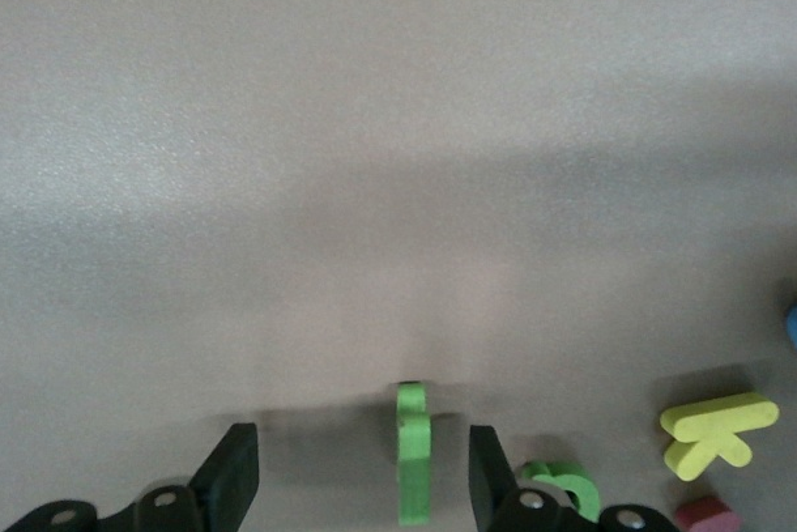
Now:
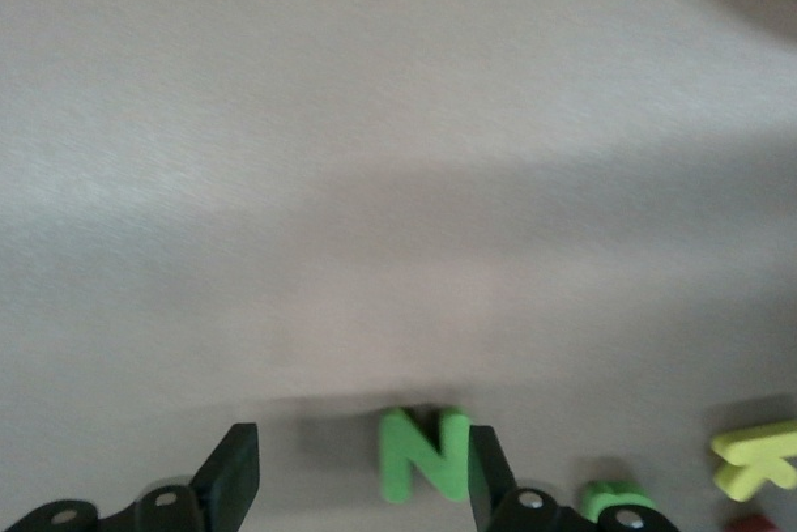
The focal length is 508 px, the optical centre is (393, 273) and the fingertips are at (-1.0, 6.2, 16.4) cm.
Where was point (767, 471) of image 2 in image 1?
[717, 447]
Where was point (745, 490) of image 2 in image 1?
[694, 469]
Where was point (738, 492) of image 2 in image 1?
[687, 471]
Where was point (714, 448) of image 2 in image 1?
[661, 424]
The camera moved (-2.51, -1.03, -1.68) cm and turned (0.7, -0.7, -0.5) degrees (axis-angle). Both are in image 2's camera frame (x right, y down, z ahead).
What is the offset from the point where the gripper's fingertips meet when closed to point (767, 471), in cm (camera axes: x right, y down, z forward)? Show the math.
Same point in image 1: (717, 447)
Lens distortion: small
Without the rotation = (717, 447) rotated by (-0.7, 0.7, 0.5) degrees = (726, 458)
Disparity in x = 726 - 767 = -41 px
Pixels from centre = 726 - 393 = 333 px
Depth = (focal length · move right - pixels from centre · move ahead) / disparity = (508 · (-2.51) - 333 · (-1.68)) / (-41) = (-1275.08 - (-559.44)) / (-41) = -715.64 / (-41) = 17.5 cm
Right of the camera = (x - centre x) · depth / focal length = (767 - 393) · 17.5 / 508 = 12.9 cm
Down from the camera = (y - centre y) · depth / focal length = (471 - 273) · 17.5 / 508 = 6.8 cm
From the fingertips = (right, down, depth) - fingertips = (12.9, 6.8, 17.5) - (-1.0, 6.2, 16.4) = (13.9, 0.6, 1.1) cm
Between the fingers? no
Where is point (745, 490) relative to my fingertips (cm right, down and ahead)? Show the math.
Same point in image 1: (694, 469)
Lens distortion: small
Without the rotation = (694, 469) rotated by (-0.7, 0.7, 0.5) degrees = (702, 480)
Disparity in x = 702 - 745 = -43 px
Pixels from centre = 702 - 393 = 309 px
Depth = (focal length · move right - pixels from centre · move ahead) / disparity = (508 · (-2.51) - 309 · (-1.68)) / (-43) = (-1275.08 - (-519.12)) / (-43) = -755.96 / (-43) = 17.6 cm
Right of the camera ≈ 12.3 cm
Down from the camera ≈ 7.7 cm
From the fingertips = (right, down, depth) - fingertips = (12.3, 7.7, 17.6) - (-1.0, 6.2, 16.4) = (13.3, 1.5, 1.2) cm
Between the fingers? no
